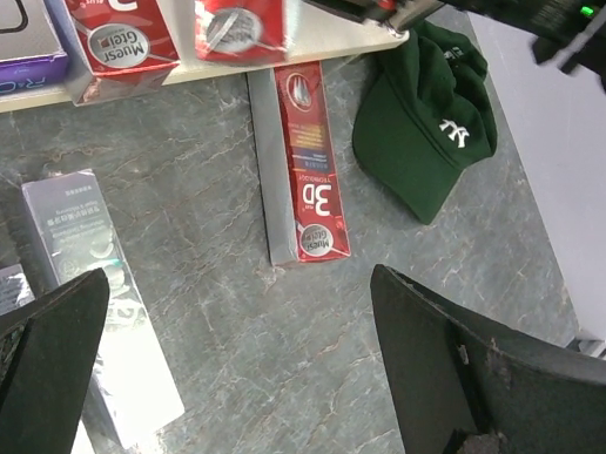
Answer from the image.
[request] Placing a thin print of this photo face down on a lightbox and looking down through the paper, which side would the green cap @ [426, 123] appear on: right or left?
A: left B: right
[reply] A
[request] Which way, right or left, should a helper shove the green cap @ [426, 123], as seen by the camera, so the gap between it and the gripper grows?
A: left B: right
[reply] B
